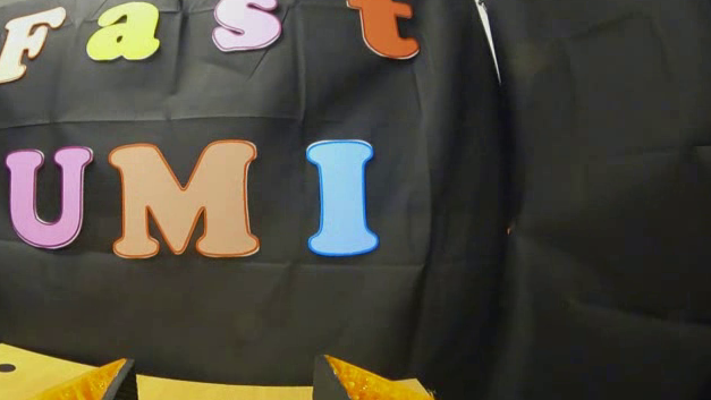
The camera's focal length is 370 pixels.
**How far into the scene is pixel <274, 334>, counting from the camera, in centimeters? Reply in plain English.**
75.4 cm.

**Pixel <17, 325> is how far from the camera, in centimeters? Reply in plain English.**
59.7 cm or so.

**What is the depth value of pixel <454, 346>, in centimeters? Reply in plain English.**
Depth: 85.3 cm.

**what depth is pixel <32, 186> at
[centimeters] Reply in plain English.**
Roughly 66.0 cm.

